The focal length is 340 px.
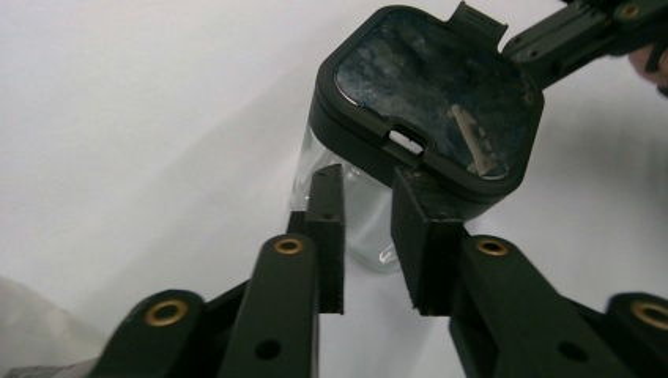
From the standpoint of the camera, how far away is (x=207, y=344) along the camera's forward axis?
62 mm

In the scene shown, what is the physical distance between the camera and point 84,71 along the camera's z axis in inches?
7.77

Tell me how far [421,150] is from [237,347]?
7.7 centimetres

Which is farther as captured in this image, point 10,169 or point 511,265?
point 10,169

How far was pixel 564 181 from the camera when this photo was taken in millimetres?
233

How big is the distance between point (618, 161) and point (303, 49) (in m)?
0.250

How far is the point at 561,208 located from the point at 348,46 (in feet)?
0.604

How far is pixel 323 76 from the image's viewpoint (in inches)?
4.42

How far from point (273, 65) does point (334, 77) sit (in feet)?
0.444

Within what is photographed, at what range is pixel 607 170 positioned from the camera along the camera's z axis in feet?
0.813

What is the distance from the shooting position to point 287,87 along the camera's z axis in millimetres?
224

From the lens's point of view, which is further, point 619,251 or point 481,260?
point 619,251

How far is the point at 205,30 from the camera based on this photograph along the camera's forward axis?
23.6cm

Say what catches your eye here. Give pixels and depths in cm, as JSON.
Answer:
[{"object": "lid", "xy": [437, 95], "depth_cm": 11.7}]

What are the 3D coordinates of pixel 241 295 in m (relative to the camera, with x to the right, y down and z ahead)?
(-0.020, 0.022, 0.072)

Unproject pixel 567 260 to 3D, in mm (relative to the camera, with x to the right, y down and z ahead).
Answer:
(137, 42, 199)

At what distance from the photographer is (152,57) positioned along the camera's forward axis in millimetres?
213

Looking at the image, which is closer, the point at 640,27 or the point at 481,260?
the point at 481,260
